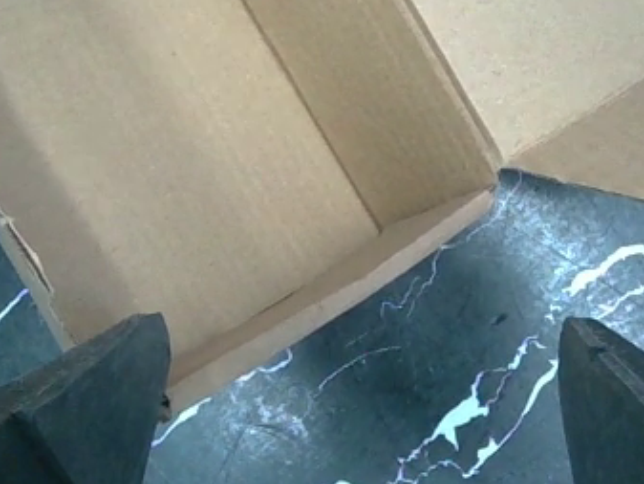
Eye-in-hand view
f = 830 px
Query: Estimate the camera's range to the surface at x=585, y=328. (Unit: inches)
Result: The surface at x=585, y=328 sits about 5.2 in away.
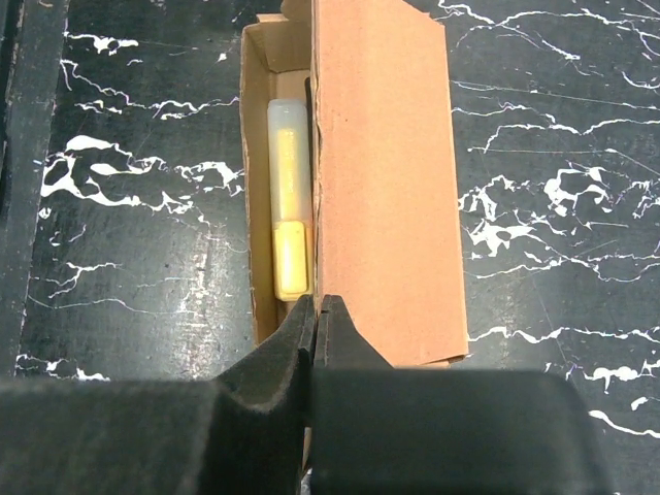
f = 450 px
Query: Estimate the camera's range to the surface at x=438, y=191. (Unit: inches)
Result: The surface at x=438, y=191 sits about 8.4 in away.
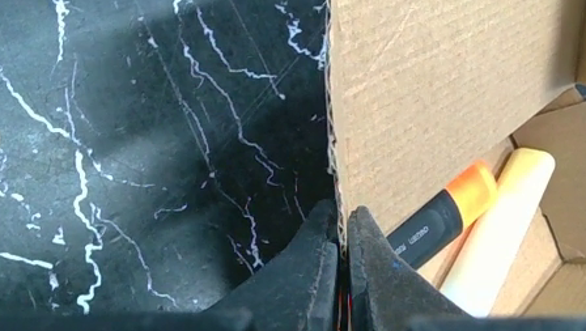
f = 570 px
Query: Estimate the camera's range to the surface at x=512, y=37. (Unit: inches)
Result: The surface at x=512, y=37 sits about 7.4 in away.
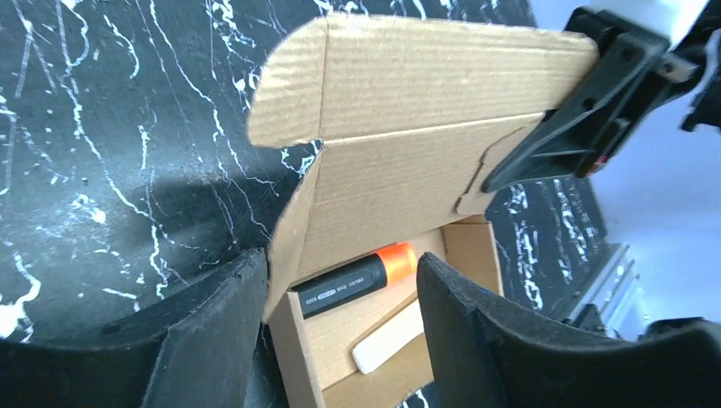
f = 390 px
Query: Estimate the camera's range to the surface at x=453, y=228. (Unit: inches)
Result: The surface at x=453, y=228 sits about 14.1 in away.
